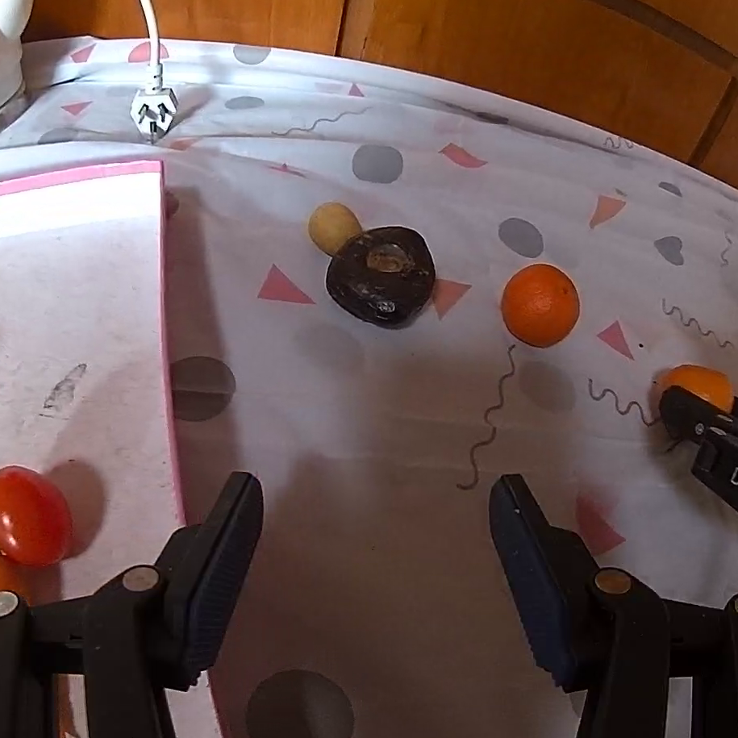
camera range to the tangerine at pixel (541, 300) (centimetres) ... 21.7
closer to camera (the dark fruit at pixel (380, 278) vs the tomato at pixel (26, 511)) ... tomato
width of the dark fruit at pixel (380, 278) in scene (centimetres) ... 4.9
